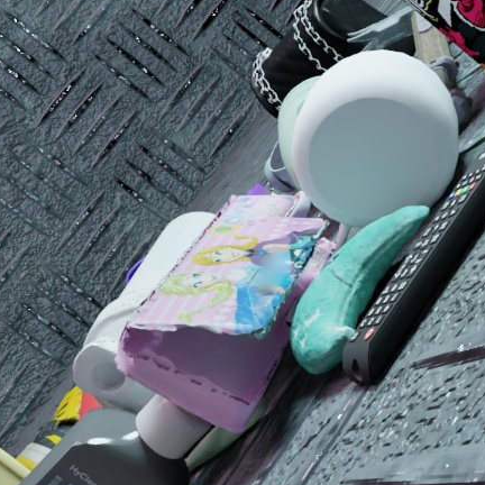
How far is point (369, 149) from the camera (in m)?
0.572
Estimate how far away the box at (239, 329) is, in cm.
62.5
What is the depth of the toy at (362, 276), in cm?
55.1
